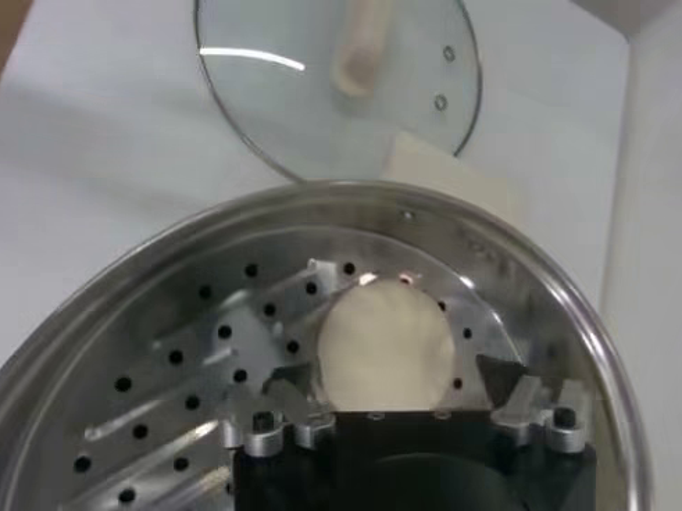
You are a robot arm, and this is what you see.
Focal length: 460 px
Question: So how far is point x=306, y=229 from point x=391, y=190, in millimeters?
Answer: around 51 millimeters

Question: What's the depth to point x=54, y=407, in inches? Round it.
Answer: around 8 inches

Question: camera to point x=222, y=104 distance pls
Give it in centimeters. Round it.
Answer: around 40 centimeters

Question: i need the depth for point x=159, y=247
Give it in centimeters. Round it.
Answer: around 21 centimeters

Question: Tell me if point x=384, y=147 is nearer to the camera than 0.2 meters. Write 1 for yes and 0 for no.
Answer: 0

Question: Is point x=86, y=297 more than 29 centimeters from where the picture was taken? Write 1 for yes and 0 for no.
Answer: 0

